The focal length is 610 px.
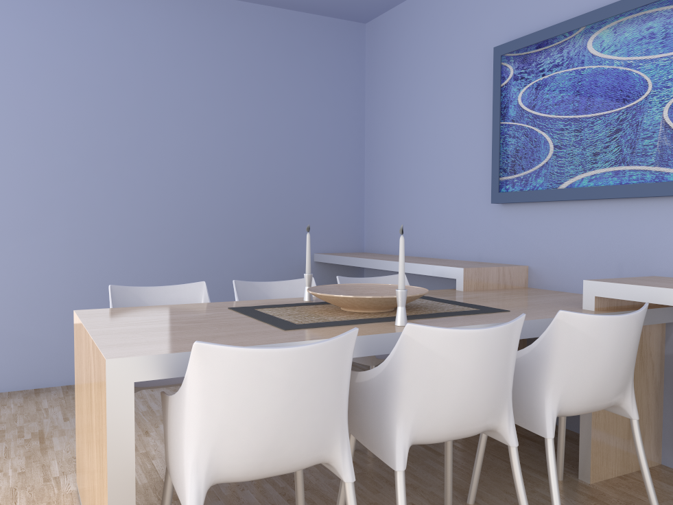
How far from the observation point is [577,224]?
3.11 metres

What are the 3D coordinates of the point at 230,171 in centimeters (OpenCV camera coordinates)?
(-78, -60, 447)

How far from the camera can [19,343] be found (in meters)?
3.87

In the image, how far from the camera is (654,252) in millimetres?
2731

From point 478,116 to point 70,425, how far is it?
9.61 feet

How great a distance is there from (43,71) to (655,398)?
154 inches

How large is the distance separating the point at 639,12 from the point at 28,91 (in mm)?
3476

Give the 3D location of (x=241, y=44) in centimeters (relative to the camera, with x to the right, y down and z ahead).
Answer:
(-70, -152, 447)

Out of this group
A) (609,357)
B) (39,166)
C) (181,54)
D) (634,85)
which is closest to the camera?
(609,357)

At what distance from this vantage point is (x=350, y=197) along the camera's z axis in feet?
16.2

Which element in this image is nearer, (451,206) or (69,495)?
(69,495)

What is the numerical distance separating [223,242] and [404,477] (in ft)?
9.86

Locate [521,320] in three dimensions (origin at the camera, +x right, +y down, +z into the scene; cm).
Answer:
(57, 21, 186)

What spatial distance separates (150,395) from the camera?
12.4ft

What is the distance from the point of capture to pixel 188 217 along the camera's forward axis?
14.2 ft

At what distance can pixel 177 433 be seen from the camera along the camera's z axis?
1539 mm

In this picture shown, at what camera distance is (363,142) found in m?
4.98

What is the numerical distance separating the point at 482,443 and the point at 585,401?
17.2 inches

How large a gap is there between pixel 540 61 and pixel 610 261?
3.66 ft

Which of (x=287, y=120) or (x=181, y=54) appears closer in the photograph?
(x=181, y=54)

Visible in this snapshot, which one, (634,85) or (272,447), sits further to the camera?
(634,85)

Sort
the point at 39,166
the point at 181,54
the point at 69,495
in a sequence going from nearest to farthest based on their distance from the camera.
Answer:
the point at 69,495, the point at 39,166, the point at 181,54

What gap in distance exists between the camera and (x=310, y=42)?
15.5ft
